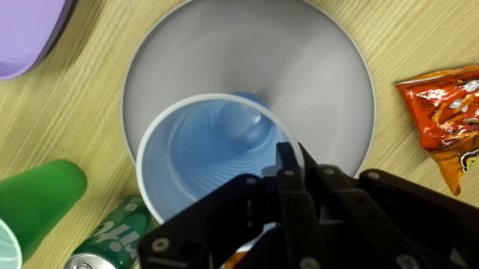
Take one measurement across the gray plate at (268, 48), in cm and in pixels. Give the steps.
Real span ≈ 25.4 cm
Opposite edges: (128, 72), (373, 91)
Span in pixels = √((373 - 128)² + (91 - 72)²) = 246 px
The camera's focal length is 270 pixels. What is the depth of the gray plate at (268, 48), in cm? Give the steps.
Depth = focal length × real span / span in pixels = 270 × 25.4 / 246 = 27.9 cm
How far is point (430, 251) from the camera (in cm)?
8.5
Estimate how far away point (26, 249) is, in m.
0.230
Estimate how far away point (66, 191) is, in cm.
29.4
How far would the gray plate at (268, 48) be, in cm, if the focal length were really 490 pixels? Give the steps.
Depth = focal length × real span / span in pixels = 490 × 25.4 / 246 = 50.6 cm
